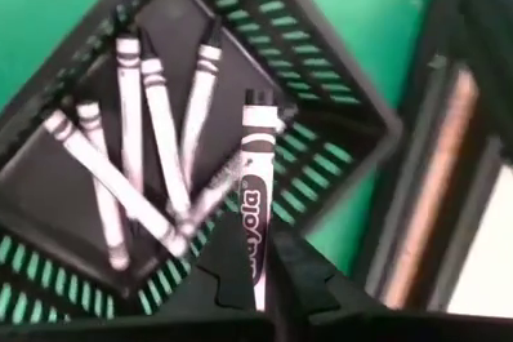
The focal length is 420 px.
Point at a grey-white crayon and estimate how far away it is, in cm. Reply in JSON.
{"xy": [58, 124], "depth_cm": 16.0}
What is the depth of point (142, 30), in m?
0.17
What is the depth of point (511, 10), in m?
0.17
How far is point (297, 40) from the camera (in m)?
0.15
